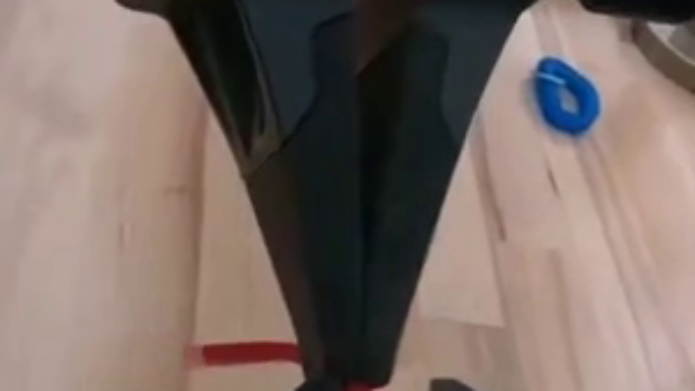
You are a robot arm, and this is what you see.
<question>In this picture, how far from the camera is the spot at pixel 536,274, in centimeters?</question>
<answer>35.5 centimeters</answer>
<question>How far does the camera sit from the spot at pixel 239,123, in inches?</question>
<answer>4.8 inches</answer>
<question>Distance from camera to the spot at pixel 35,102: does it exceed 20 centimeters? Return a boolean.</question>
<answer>True</answer>
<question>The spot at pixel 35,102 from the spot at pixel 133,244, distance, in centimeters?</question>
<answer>8.5 centimeters</answer>
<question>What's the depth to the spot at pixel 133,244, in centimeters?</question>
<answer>29.4 centimeters</answer>
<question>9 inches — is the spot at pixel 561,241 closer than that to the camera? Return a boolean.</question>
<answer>False</answer>
